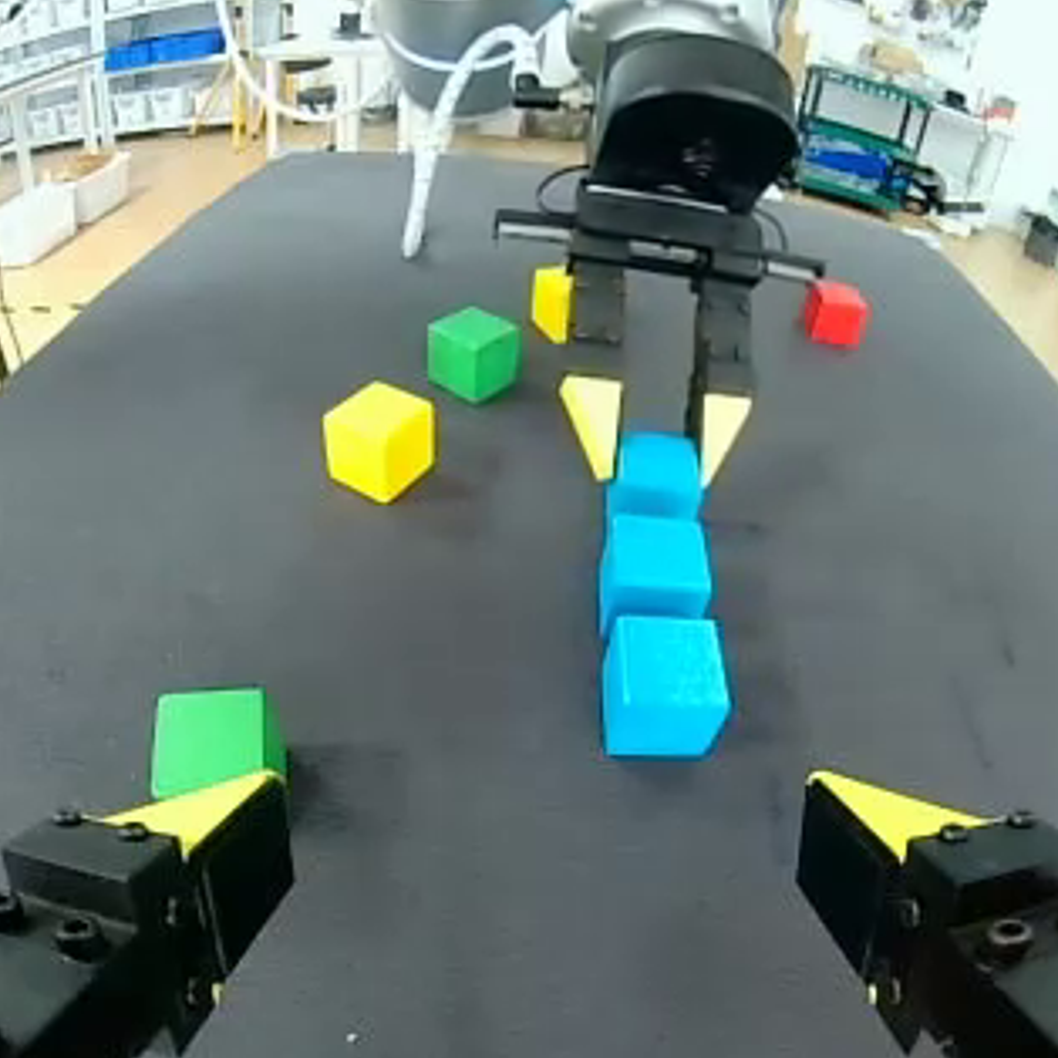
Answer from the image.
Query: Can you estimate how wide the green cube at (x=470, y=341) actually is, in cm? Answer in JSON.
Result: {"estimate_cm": 4.1}
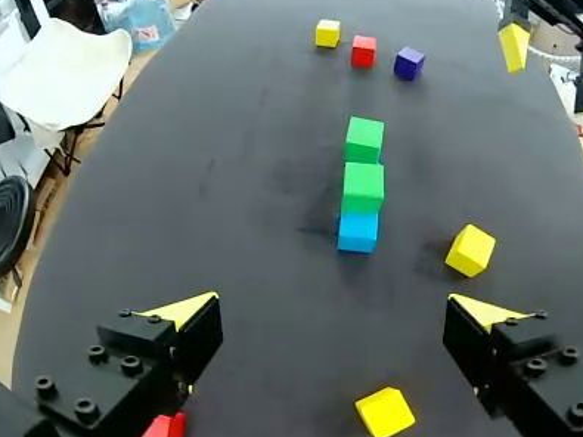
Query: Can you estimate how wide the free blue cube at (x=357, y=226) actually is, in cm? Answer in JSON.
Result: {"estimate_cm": 3.1}
